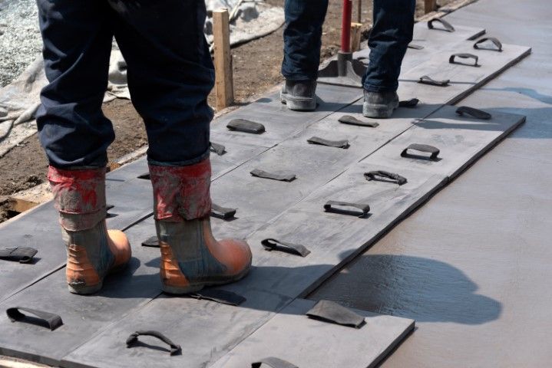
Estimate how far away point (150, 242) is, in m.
3.660
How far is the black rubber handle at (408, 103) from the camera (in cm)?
543.4
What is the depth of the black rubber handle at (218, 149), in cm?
469.1
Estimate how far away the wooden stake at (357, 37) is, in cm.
683.6
